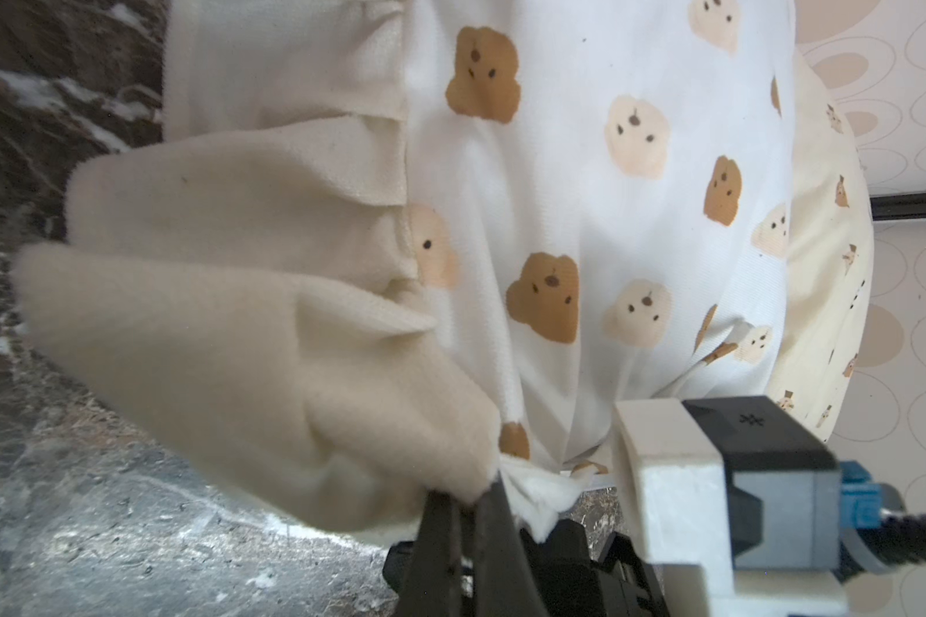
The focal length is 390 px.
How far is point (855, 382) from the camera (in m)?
0.64
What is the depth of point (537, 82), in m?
0.13
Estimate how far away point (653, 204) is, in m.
0.16
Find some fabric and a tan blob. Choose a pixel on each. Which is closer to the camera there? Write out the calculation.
Fabric: pixel (830, 230), depth ≈ 36.9 cm
Tan blob: pixel (485, 92), depth ≈ 12.8 cm
Compare the depths: 12.8 < 36.9
Closer to the camera: tan blob
